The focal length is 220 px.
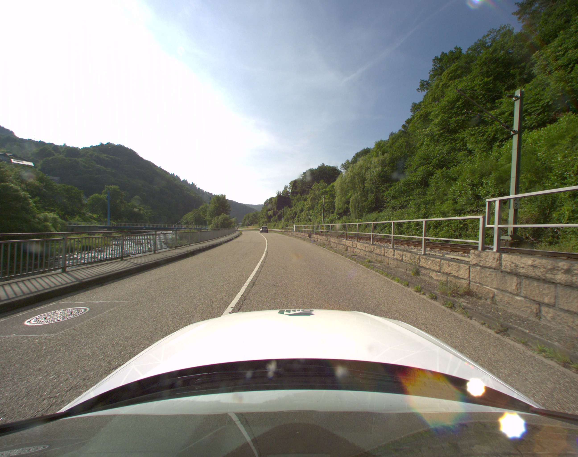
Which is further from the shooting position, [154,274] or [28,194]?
[28,194]

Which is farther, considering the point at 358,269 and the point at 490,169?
the point at 490,169

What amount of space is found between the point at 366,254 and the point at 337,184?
98.4ft

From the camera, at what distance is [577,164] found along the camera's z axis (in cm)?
1070

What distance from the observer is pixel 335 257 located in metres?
10.9

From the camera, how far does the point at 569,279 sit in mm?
2876

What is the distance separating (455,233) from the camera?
14030 mm

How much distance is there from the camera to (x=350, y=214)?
40.2 metres

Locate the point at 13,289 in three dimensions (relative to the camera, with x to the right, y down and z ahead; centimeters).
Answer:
(-631, 139, 489)

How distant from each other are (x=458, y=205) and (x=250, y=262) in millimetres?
17653

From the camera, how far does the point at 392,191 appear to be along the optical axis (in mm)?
26574

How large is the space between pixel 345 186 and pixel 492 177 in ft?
72.0

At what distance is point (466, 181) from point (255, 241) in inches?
785

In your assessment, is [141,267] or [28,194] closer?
[141,267]

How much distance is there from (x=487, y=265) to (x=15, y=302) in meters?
9.26

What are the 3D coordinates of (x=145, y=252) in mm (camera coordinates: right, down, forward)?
(-7351, 1237, 10815)

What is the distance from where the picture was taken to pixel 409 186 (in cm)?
2550

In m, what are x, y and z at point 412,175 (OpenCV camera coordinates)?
(14.22, -6.07, 25.70)

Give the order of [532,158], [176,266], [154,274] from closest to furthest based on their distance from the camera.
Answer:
[154,274], [176,266], [532,158]

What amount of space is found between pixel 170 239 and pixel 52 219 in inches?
1859

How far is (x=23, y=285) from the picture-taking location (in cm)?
526

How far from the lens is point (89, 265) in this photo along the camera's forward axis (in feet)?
25.1

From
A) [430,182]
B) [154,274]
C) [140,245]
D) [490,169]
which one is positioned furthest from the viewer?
[430,182]
